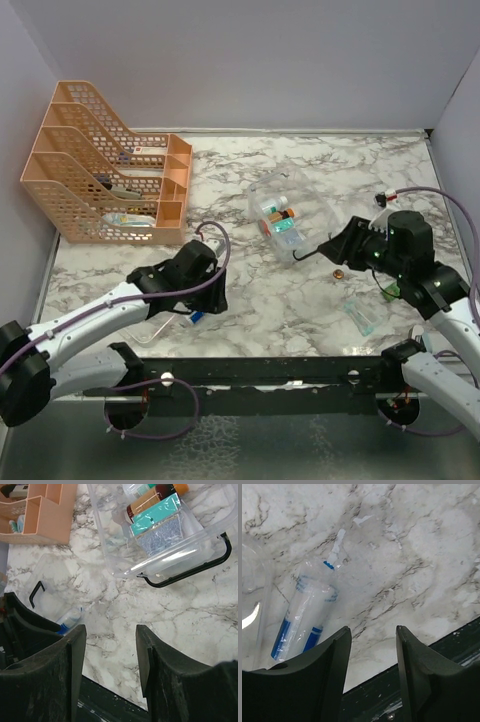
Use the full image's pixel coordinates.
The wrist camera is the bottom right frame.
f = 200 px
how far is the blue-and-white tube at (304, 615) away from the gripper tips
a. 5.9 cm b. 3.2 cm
a.
